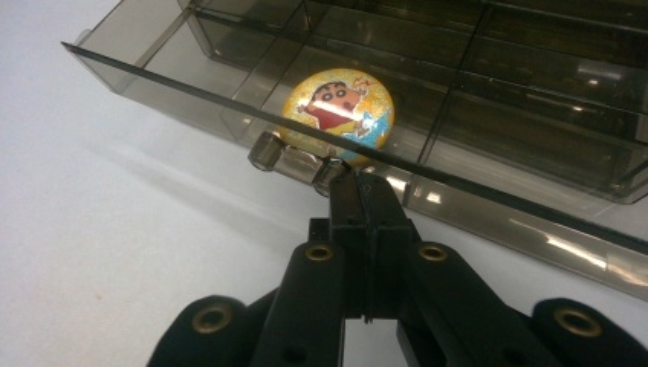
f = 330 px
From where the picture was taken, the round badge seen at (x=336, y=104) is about 11 centimetres away.
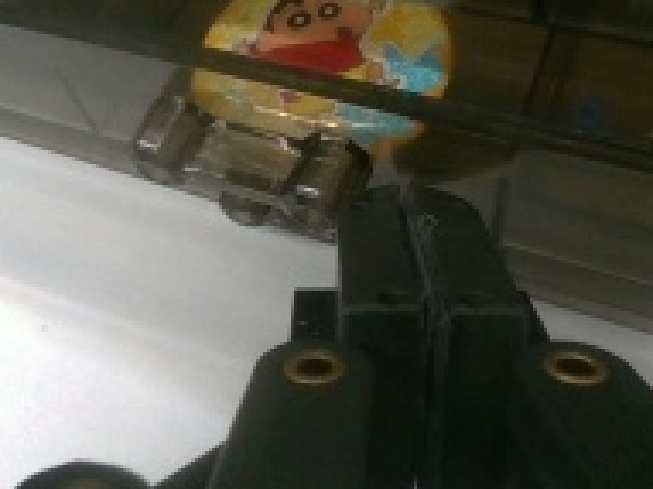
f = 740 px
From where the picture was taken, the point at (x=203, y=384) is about 15 centimetres away.
